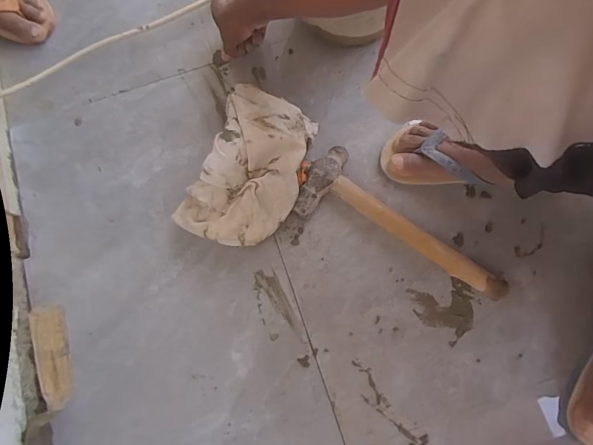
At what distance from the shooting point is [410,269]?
539 mm

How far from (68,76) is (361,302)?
1.919ft

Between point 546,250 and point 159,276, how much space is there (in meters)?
0.539

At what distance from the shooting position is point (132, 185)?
0.583 metres

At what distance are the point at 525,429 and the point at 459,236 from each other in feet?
0.840

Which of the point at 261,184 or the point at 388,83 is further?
the point at 261,184

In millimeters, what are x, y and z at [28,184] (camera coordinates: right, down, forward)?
(-407, -58, 589)

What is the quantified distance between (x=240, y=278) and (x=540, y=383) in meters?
0.414

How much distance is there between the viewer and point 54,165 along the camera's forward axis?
0.599 metres

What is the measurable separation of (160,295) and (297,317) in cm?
19.5

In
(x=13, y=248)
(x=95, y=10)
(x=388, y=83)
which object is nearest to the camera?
(x=388, y=83)

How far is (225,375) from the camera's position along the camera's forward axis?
20.17 inches

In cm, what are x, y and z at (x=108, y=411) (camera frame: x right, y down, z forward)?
(-24.3, 24.3, 50.0)

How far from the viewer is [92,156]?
1.970 feet

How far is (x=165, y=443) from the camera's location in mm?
493

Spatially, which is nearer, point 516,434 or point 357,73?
point 516,434

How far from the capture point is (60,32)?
2.150ft

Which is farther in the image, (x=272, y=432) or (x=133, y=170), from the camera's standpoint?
(x=133, y=170)

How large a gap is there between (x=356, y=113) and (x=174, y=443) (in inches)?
20.61

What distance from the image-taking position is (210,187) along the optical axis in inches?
19.41

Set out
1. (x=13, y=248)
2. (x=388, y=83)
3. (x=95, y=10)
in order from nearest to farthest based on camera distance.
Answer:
(x=388, y=83) < (x=13, y=248) < (x=95, y=10)

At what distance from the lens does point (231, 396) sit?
0.504 meters

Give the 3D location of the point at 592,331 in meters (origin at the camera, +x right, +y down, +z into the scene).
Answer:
(0.395, 0.146, 0.516)
